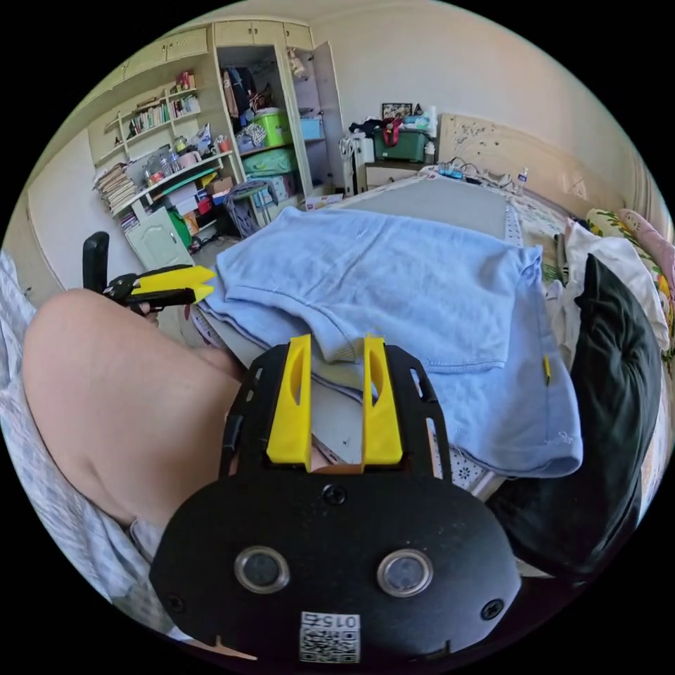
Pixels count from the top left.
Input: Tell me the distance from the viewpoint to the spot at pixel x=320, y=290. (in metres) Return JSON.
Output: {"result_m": 0.287}
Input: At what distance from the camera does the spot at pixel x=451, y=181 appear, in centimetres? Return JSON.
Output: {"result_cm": 105.8}
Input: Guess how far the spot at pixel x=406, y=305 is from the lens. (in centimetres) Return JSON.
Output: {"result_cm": 25.4}
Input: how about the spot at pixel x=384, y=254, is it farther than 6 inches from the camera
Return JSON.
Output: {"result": true}
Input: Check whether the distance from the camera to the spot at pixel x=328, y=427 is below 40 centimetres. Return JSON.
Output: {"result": true}
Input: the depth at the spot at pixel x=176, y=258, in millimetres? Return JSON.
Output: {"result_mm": 1613}
